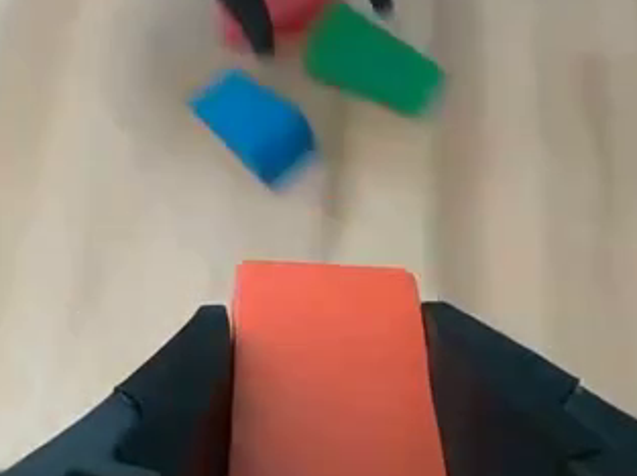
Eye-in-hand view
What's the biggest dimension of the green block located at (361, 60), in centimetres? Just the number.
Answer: 6.3
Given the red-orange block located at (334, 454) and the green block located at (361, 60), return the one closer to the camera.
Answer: red-orange block
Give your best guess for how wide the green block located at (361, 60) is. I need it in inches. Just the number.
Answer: 1.3
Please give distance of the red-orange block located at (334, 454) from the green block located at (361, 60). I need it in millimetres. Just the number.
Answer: 251
